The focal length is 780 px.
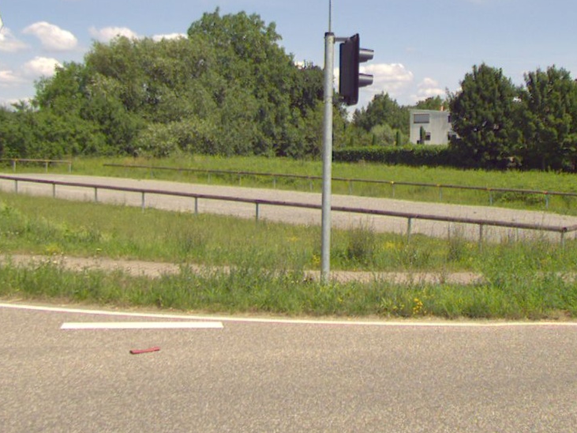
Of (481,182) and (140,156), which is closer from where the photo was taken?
(481,182)

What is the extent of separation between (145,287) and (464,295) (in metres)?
3.51

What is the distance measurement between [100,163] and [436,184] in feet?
105

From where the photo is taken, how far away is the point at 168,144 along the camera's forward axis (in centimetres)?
7535

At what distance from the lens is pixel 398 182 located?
48.3 metres

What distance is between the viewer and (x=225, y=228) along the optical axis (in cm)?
2515

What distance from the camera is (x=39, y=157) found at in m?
68.5

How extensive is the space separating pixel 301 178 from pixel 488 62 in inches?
1352

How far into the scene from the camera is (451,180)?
48.1m

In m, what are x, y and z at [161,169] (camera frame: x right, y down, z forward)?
(-9.97, -3.59, 61.32)

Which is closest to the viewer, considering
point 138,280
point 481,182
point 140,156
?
point 138,280

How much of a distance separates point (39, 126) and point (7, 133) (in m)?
2.97

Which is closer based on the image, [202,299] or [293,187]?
[202,299]

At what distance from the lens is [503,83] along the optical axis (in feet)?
250

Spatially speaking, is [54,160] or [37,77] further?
[37,77]

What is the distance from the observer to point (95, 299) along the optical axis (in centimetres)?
843

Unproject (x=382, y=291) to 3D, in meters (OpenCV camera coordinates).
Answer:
(1.02, 0.77, 8.60)

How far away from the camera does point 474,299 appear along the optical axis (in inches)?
329

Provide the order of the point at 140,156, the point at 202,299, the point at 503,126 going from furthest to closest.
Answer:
the point at 503,126 > the point at 140,156 > the point at 202,299

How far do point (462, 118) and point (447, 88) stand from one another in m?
3.66

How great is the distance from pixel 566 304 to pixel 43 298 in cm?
571

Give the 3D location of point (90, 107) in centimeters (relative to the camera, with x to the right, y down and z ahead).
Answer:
(-1912, -1009, 7508)

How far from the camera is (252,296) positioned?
840 cm
